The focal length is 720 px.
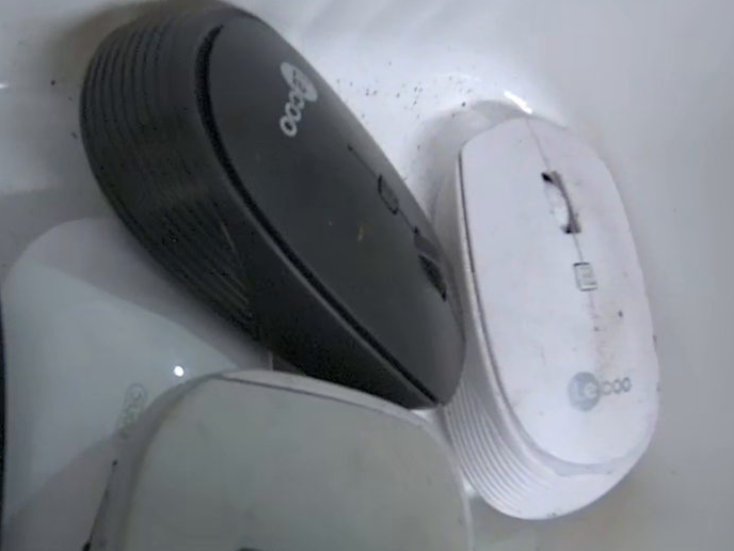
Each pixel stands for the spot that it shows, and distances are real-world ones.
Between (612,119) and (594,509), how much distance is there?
103mm

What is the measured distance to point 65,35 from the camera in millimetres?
137

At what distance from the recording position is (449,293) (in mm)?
165

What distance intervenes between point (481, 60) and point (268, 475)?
13.3 cm

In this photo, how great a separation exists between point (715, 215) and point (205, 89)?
136mm

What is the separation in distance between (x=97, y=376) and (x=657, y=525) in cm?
15.5

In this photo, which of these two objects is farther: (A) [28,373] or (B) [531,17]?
(B) [531,17]

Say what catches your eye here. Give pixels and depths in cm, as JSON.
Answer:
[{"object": "white mouse", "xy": [553, 316], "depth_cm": 17.9}]

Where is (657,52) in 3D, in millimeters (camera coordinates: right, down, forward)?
(67, -48, 183)

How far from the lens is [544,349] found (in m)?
0.176

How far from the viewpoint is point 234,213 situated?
114mm

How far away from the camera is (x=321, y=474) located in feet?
0.342

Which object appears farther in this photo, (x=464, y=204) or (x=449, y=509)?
(x=464, y=204)

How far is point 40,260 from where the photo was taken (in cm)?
12.4

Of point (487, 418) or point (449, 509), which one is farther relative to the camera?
point (487, 418)

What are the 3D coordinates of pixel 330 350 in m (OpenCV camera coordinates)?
(-0.007, 0.013, 0.127)

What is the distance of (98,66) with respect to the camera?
0.404 ft

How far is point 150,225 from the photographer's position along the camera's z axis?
0.389 ft
